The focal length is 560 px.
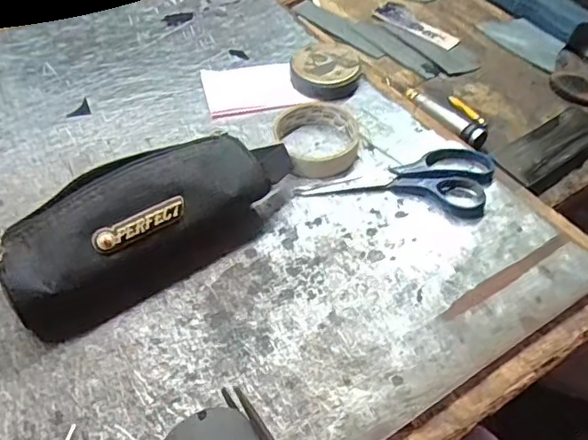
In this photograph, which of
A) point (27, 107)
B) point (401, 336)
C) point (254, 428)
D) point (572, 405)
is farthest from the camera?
point (572, 405)

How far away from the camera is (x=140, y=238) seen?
1.375ft

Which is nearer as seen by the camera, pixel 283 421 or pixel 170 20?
pixel 283 421

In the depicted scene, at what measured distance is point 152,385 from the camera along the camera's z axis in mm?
402

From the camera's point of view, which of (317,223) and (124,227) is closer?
(124,227)

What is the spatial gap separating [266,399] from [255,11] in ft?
1.663

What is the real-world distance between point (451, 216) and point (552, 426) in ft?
3.172

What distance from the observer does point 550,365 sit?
0.415 meters

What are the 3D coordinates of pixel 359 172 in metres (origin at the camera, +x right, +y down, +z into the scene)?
(0.063, -0.046, 0.535)

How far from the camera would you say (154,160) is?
43.4 cm

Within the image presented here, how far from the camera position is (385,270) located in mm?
463

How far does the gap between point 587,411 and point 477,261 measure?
3.346ft

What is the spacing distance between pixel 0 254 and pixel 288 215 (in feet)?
0.760

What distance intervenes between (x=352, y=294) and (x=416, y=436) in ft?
0.380

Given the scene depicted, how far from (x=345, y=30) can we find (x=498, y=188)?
32.9 cm

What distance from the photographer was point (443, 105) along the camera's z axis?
24.30 inches

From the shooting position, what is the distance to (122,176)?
42.0 cm

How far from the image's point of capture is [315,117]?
57.1cm

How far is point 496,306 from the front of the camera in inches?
17.15

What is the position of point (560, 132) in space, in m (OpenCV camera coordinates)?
(0.285, -0.094, 0.598)

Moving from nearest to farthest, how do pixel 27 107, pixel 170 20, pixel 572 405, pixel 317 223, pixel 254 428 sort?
pixel 254 428
pixel 317 223
pixel 27 107
pixel 170 20
pixel 572 405

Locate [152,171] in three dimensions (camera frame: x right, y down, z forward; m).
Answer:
(-0.108, -0.037, 0.427)

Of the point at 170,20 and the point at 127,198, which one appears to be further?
the point at 170,20
